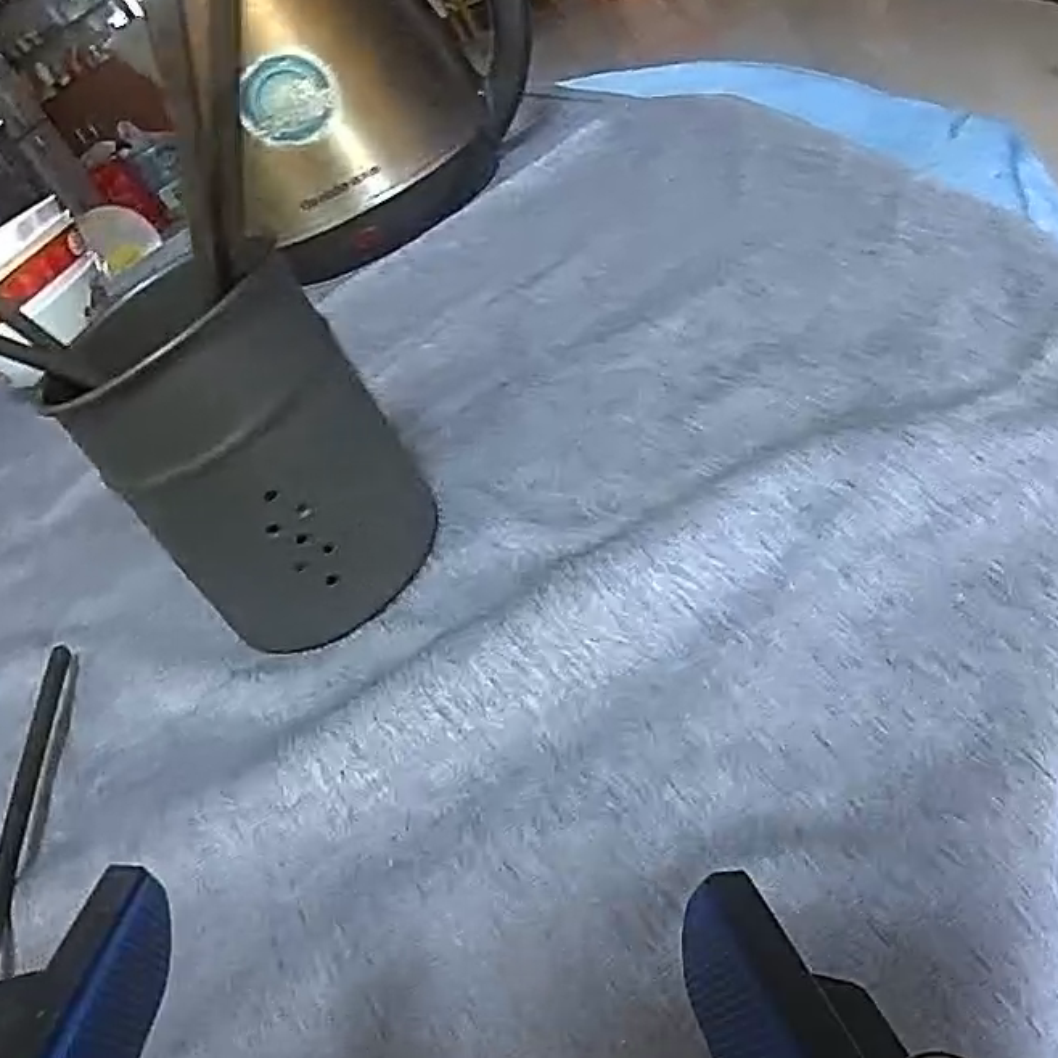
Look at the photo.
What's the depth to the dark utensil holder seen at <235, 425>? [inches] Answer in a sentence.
The dark utensil holder seen at <235, 425> sits about 9.4 in away.

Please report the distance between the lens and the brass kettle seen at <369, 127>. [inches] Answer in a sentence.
Its depth is about 17.7 in.

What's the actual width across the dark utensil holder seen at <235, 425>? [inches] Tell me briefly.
2.8 in wide.

